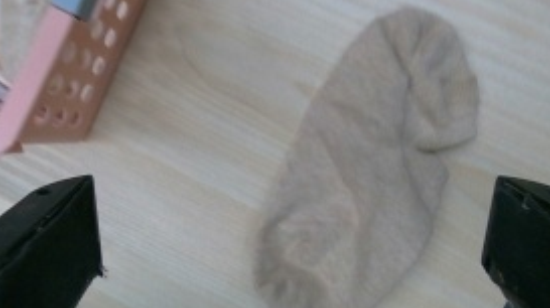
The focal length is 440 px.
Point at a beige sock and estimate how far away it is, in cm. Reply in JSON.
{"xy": [343, 232], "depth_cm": 22.9}
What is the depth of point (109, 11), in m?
0.20
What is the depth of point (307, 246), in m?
0.23
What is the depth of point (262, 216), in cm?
23.3
